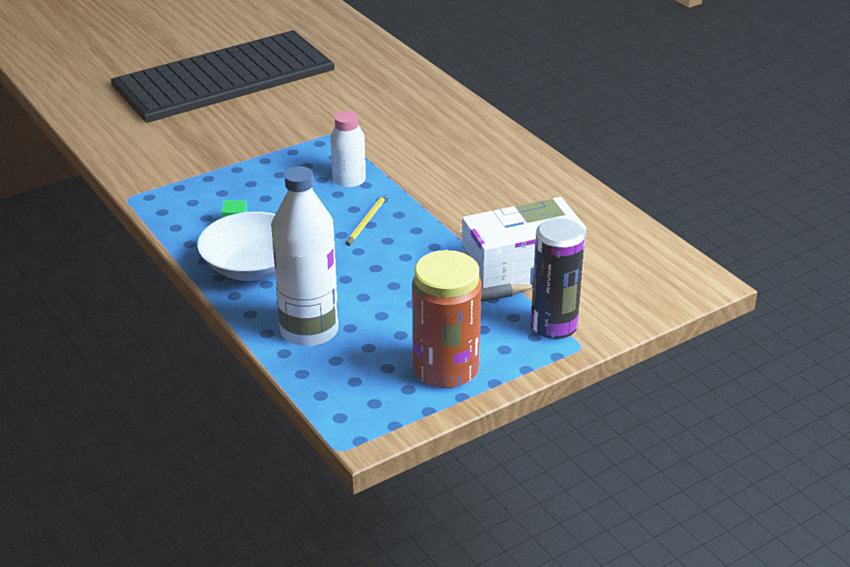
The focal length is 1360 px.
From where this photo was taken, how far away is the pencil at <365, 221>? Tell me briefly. Somewhere near 5.6 feet.
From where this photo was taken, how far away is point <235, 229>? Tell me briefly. Somewhere near 5.4 feet.
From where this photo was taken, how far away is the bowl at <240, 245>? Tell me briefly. Somewhere near 5.4 feet.
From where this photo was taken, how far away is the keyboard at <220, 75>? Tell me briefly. Somewhere near 6.5 feet.
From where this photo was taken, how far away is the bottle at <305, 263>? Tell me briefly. Somewhere near 4.7 feet.
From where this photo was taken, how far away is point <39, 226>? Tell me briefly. Somewhere near 9.3 feet.
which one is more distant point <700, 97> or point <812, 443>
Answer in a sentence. Point <700, 97> sits farther back.
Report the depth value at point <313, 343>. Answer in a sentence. The depth is 5.0 feet.
